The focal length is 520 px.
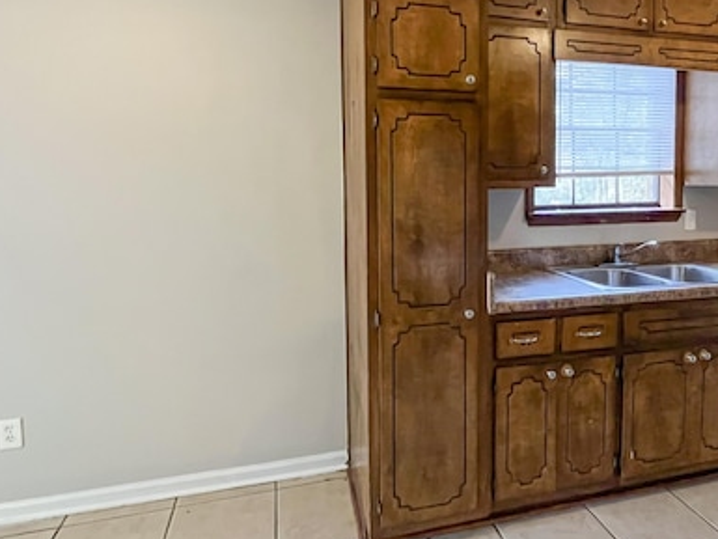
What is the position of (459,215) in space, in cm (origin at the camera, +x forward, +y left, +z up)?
(188, -38, 20)

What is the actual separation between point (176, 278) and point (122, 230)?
301mm

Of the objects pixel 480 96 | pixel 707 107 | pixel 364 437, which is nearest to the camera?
pixel 480 96

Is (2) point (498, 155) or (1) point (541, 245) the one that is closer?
(2) point (498, 155)

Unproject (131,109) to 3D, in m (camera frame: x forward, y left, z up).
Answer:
(2.26, 0.94, 0.69)

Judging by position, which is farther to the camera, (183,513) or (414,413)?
(183,513)

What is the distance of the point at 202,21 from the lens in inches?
88.1

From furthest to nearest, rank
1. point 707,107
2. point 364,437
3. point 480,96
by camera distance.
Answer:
1. point 707,107
2. point 364,437
3. point 480,96

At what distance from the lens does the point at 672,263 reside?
2.77 m

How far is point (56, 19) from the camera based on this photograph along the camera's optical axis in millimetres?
2160

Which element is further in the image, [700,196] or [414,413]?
[700,196]

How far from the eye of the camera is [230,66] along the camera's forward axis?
2288 millimetres

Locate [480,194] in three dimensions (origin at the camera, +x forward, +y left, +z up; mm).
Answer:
(1871, -455, 280)

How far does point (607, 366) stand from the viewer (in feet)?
6.99

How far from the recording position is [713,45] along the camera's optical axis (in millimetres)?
2305

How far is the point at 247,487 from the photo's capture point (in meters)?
2.60

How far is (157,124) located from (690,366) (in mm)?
2548

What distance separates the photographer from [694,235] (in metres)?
2.81

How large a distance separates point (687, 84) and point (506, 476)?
7.45 ft

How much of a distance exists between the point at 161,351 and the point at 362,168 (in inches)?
50.5

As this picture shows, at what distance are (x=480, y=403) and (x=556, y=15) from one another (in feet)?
5.61

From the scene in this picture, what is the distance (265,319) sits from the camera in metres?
2.51

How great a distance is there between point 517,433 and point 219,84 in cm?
193
